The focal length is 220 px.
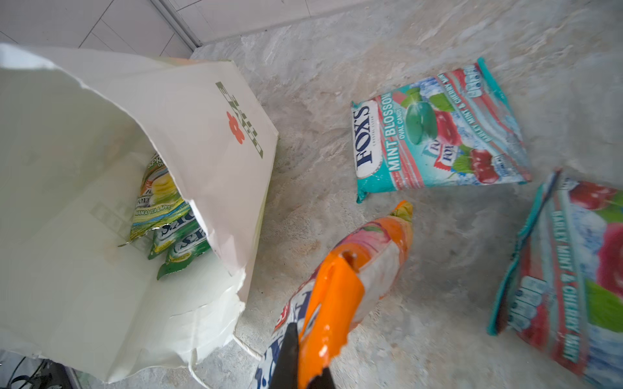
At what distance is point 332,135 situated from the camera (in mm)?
300

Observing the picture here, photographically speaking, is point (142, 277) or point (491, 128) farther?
point (142, 277)

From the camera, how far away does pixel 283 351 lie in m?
0.072

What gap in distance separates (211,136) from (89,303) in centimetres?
19.3

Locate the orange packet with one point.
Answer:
[336,296]

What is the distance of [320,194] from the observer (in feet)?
0.906

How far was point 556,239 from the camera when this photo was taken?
14.5 cm

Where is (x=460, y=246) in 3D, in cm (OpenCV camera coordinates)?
(14.3, 3.1, 19.5)

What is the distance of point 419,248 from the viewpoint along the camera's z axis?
20.8 centimetres

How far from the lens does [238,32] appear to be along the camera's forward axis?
21.87 inches

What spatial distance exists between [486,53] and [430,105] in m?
0.101

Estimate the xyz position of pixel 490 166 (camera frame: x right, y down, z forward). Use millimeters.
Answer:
(166, -34, 189)

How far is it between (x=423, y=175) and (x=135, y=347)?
0.313m

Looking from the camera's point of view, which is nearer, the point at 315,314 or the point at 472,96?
the point at 315,314

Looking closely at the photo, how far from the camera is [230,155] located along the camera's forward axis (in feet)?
0.550

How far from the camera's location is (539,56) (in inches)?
8.71

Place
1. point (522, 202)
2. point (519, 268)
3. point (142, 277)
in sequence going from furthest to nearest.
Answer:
point (142, 277) > point (522, 202) > point (519, 268)
